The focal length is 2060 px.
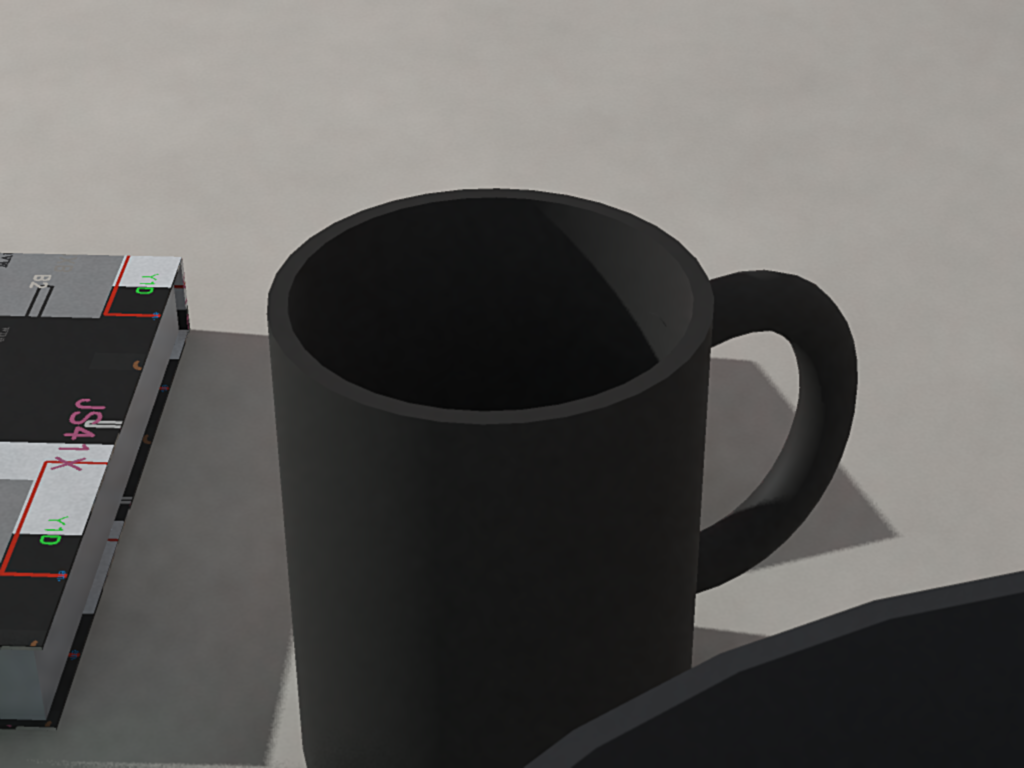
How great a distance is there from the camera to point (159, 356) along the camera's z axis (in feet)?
1.420

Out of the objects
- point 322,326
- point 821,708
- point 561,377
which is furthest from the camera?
point 561,377

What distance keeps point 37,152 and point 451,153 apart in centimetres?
10.6

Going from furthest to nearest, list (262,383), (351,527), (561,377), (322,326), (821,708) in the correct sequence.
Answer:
(262,383), (561,377), (322,326), (351,527), (821,708)

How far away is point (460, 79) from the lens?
1.833 feet

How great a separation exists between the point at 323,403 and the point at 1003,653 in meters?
0.112

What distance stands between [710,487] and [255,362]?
10.5 cm

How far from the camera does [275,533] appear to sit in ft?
1.294

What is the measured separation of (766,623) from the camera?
0.372 metres

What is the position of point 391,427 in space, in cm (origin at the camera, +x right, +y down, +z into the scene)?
(-1.6, 0.6, 27.8)

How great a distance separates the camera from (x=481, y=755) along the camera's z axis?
30.9 cm

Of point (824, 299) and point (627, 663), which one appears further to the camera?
point (824, 299)

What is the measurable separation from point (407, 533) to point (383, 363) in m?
0.055

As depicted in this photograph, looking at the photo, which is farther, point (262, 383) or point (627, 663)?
point (262, 383)

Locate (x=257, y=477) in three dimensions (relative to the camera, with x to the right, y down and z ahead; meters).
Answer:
(-0.051, 0.019, 0.409)

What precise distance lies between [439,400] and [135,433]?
0.092m

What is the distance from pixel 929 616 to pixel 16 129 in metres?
0.386

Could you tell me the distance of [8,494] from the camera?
373 millimetres

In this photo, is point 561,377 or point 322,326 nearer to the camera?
point 322,326

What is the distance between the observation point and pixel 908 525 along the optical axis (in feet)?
1.298

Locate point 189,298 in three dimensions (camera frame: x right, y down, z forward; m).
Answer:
(-0.073, -0.019, 0.465)

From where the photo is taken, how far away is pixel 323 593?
306 mm

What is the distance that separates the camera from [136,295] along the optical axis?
0.430 meters
